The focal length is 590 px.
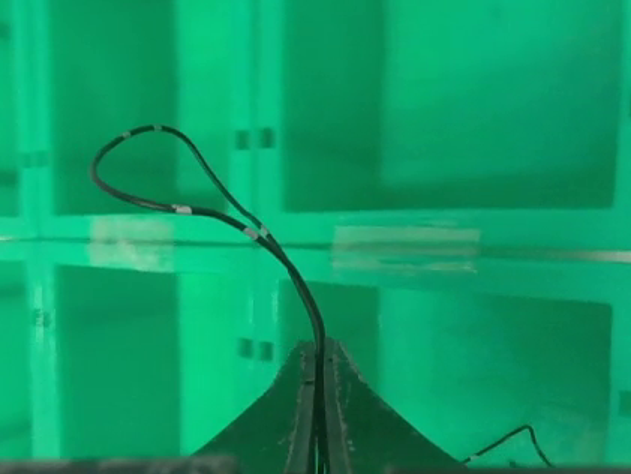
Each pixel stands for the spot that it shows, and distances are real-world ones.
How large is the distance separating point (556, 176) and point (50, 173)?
0.684 ft

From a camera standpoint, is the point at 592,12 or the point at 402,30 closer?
the point at 592,12

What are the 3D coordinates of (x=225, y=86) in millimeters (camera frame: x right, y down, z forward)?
(-45, -74, 297)

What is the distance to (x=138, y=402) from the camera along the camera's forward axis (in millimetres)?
293

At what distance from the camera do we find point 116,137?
0.283 metres

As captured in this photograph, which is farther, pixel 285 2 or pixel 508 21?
pixel 508 21

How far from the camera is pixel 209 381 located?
30.8cm

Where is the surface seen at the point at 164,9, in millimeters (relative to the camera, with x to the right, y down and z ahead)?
(-77, -115, 309)

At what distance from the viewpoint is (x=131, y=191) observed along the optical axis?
291mm

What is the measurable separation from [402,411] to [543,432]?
59 millimetres

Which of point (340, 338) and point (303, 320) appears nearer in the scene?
point (303, 320)

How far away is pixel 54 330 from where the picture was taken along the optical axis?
10.08 inches

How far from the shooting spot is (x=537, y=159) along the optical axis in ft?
0.730

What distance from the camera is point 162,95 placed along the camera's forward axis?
0.307 m

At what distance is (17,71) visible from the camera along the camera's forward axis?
0.264 metres

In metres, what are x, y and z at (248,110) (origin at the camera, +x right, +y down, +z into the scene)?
(-0.023, -0.042, 0.200)

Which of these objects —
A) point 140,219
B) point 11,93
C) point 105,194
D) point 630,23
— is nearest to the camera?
point 630,23

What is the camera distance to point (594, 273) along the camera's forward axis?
0.471 ft

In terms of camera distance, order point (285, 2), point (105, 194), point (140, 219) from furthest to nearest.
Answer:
point (105, 194), point (140, 219), point (285, 2)

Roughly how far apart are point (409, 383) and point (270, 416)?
0.167 metres

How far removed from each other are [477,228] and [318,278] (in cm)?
5.2

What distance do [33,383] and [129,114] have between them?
13.4cm

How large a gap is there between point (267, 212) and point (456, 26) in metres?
0.112
